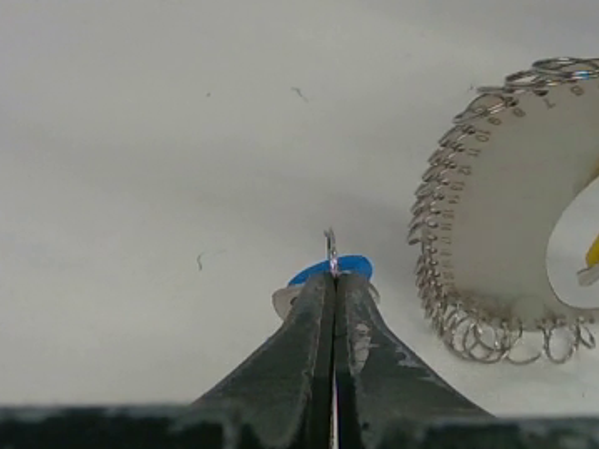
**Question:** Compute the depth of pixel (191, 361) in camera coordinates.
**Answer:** approx. 311 mm

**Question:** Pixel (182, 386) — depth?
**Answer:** approx. 304 mm

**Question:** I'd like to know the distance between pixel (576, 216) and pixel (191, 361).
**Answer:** approx. 221 mm

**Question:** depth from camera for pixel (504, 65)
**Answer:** approx. 430 mm

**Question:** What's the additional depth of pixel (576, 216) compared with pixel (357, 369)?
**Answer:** approx. 265 mm

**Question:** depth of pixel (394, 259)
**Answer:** approx. 342 mm

